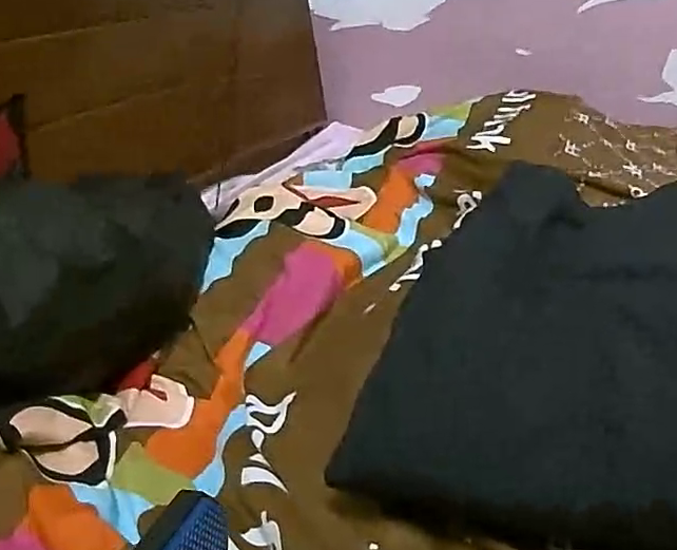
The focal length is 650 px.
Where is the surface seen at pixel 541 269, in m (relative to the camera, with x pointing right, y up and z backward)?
(0.120, 0.004, -0.373)

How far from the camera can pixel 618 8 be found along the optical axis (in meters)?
1.267

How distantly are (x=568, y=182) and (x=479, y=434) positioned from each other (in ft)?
0.819

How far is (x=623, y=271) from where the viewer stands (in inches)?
13.90

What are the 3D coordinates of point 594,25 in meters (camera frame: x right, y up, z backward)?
(0.550, 0.574, -1.304)

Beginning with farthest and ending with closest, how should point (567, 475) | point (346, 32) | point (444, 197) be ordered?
point (346, 32)
point (444, 197)
point (567, 475)

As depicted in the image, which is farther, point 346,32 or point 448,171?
point 346,32

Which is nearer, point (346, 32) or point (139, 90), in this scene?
point (139, 90)

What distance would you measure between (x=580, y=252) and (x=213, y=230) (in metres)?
0.573

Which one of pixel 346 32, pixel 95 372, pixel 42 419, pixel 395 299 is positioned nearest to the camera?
pixel 42 419

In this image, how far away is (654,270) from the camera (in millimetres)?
346

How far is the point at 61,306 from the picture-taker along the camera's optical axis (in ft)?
1.501

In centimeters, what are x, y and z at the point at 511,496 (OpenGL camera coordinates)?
(8.2, -10.8, -29.4)

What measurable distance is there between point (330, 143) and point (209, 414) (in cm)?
103.1

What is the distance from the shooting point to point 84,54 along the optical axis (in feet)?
2.893

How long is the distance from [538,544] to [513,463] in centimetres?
7.8

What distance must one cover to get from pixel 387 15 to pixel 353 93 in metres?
0.218

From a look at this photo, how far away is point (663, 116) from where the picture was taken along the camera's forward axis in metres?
1.310

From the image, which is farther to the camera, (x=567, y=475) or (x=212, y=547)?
(x=567, y=475)

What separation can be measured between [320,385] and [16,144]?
0.542 m

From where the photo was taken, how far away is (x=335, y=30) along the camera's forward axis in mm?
1558

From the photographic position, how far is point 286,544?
33.0cm

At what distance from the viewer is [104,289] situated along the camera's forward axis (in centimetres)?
49.2
